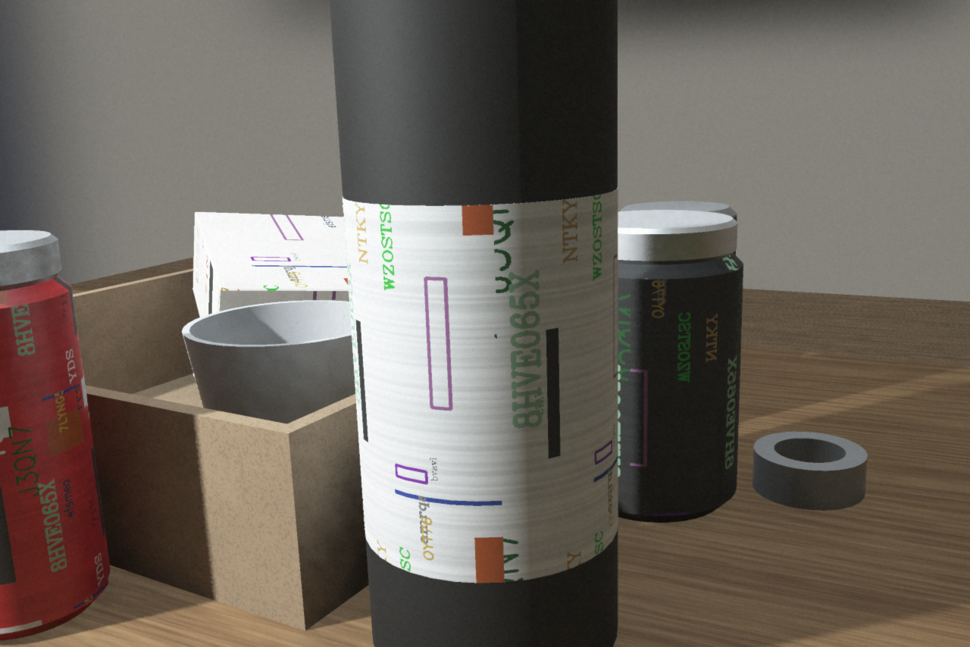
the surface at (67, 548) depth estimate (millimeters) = 339
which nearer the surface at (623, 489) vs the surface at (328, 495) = surface at (328, 495)
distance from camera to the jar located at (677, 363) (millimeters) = 389
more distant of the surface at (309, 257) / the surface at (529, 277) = surface at (309, 257)
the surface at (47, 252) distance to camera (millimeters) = 327
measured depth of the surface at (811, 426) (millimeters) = 524
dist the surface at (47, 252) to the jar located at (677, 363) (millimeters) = 245
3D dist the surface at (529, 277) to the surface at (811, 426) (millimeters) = 317
